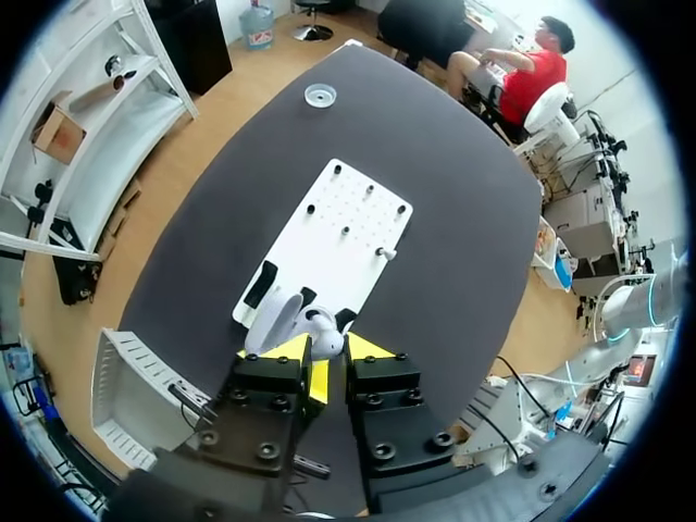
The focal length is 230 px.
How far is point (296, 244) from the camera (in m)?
0.33
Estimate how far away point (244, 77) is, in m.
1.15
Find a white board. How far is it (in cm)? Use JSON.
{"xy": [322, 258], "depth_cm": 33.2}
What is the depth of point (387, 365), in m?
0.08
